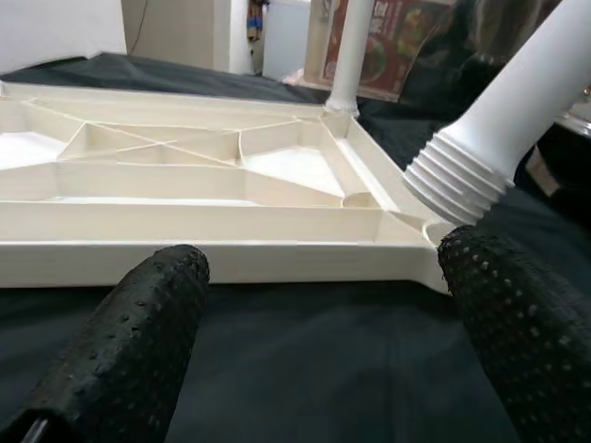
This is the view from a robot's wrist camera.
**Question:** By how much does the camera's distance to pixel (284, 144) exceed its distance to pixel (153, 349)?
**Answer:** It's 0.365 m deeper.

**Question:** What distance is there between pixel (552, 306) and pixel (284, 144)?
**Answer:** Around 0.385 m, point to point.

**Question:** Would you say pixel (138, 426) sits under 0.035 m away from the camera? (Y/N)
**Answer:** N

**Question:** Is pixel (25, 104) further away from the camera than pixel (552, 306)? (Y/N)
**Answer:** Y

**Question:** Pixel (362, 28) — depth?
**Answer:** I'd estimate 0.490 m.

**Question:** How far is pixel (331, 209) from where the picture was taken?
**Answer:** 0.249 m.

